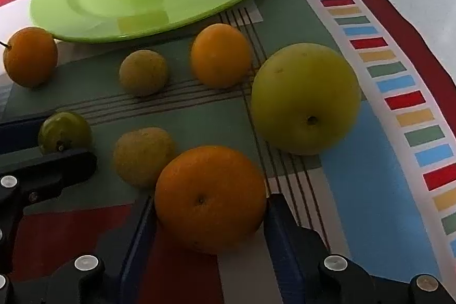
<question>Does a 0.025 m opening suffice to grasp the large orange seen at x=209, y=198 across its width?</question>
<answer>no</answer>
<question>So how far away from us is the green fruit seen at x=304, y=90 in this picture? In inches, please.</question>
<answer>4.6 in from the camera.</answer>
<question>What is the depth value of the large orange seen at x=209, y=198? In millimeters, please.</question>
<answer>Close to 104 mm.</answer>
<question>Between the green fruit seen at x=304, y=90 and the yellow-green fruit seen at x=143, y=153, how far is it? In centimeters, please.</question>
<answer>It comes to 7.1 cm.</answer>
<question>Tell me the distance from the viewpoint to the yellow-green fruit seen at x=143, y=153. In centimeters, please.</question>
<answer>That's 13.3 cm.</answer>
